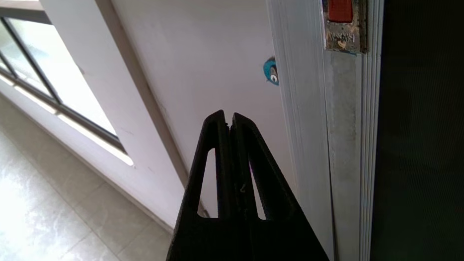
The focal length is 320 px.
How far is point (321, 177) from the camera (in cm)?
28.4
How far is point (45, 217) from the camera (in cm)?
223.2
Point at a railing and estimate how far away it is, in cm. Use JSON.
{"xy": [32, 51], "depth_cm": 189.6}
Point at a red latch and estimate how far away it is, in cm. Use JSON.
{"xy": [339, 7], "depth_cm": 17.5}
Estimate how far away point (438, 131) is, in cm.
19.3
